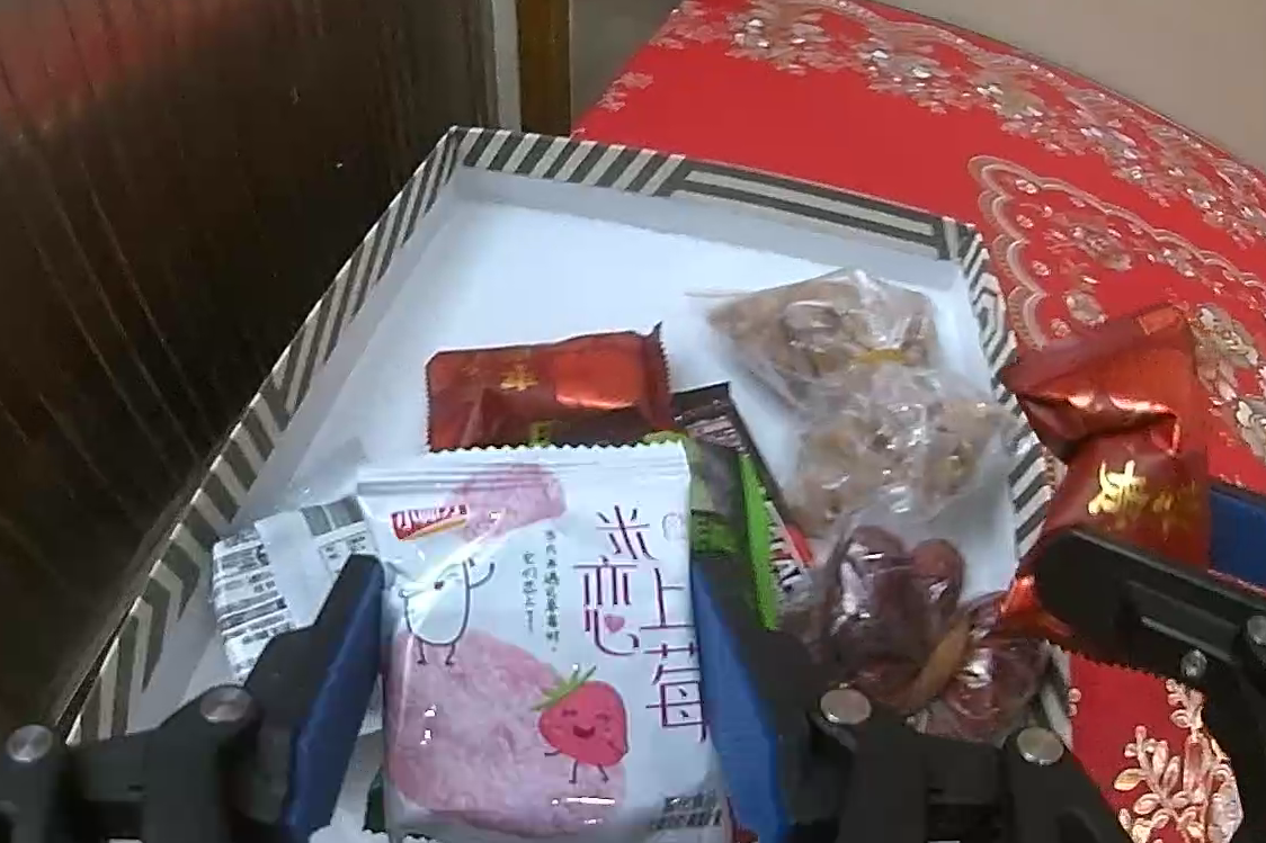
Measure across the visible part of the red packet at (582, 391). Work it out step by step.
Physical span ≈ 7.4 cm
Endpoints: (427, 404), (668, 384)
Span in pixels = √((668 − 427)² + (404 − 384)²) = 242 px
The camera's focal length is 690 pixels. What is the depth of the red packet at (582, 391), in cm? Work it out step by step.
Distance from the camera = focal length × physical span / span in pixels = 690 × 7.4 / 242 = 21.1 cm
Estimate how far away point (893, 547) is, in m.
0.133
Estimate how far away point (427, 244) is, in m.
0.270
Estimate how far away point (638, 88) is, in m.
0.383
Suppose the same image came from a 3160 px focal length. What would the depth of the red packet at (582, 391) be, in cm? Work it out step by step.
Distance from the camera = focal length × physical span / span in pixels = 3160 × 7.4 / 242 = 96.6 cm
